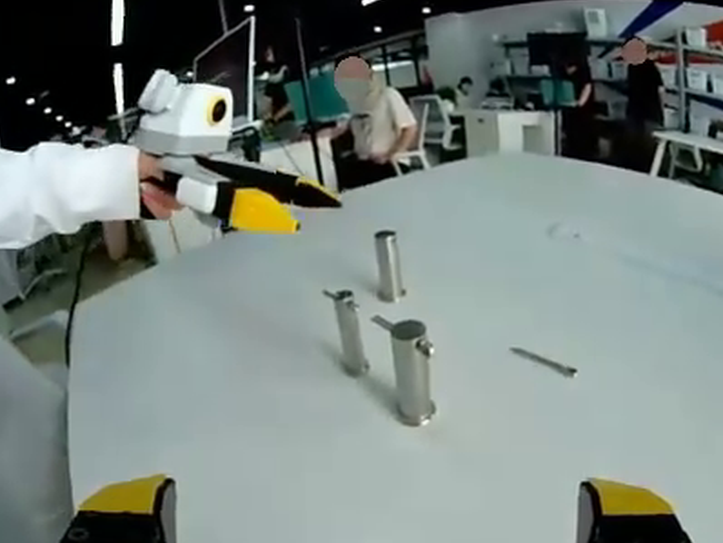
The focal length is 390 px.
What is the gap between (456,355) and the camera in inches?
10.77

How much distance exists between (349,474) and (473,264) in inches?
10.94

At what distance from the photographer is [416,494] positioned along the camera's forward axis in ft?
0.57

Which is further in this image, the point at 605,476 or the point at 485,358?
the point at 485,358

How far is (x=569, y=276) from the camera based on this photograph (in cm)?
35.4

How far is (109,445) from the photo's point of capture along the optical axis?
0.731 ft

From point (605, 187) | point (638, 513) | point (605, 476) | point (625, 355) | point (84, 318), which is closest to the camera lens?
point (638, 513)

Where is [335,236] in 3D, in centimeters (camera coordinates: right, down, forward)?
(-3.7, -4.9, 54.4)

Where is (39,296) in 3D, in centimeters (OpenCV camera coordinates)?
(-334.1, 14.5, 297.5)

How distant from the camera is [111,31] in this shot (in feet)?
10.26

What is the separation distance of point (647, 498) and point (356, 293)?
0.33 meters

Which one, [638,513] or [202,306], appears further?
[202,306]

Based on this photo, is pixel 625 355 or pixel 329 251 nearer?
pixel 625 355

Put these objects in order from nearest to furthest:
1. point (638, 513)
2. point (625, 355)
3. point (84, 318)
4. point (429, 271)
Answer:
point (638, 513) < point (625, 355) < point (429, 271) < point (84, 318)

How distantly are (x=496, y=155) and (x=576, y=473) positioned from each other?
100.5 centimetres

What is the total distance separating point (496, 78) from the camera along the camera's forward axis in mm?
4764

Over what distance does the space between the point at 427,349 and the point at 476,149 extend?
352.7 cm

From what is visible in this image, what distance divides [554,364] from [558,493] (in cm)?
10.7

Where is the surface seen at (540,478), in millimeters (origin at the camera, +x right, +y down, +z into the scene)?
(96, 106, 166)

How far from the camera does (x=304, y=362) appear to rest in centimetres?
29.2

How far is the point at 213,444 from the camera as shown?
22.2 centimetres

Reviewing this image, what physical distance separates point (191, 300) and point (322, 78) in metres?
1.69

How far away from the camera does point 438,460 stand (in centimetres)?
19.2
